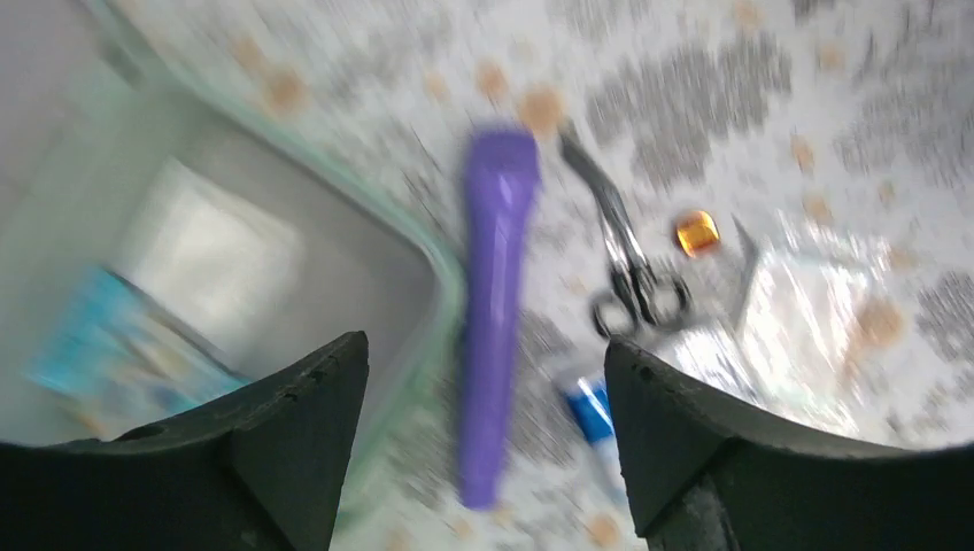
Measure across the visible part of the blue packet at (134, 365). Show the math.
Real size ≈ 9.6 cm
Opposite edges: (83, 423), (175, 320)
Size in the image = √((175 − 83)² + (423 − 320)²) = 138 px
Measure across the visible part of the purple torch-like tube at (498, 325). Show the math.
Real size ≈ 22.9 cm
Opposite edges: (495, 500), (503, 129)
Size in the image = √((503 − 495)² + (500 − 129)²) = 371 px
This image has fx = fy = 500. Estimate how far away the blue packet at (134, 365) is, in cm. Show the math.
Distance from the camera = focal length × real size / size in the image = 500 × 9.6 / 138 = 34.8 cm
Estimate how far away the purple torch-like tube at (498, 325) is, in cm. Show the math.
Distance from the camera = focal length × real size / size in the image = 500 × 22.9 / 371 = 30.9 cm
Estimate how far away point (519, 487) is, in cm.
32.7
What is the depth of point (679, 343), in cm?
31.4
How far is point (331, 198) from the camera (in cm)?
33.7
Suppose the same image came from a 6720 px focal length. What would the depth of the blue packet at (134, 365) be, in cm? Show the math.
Distance from the camera = focal length × real size / size in the image = 6720 × 9.6 / 138 = 467.5 cm
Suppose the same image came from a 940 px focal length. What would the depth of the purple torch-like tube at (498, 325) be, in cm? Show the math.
Distance from the camera = focal length × real size / size in the image = 940 × 22.9 / 371 = 58.0 cm
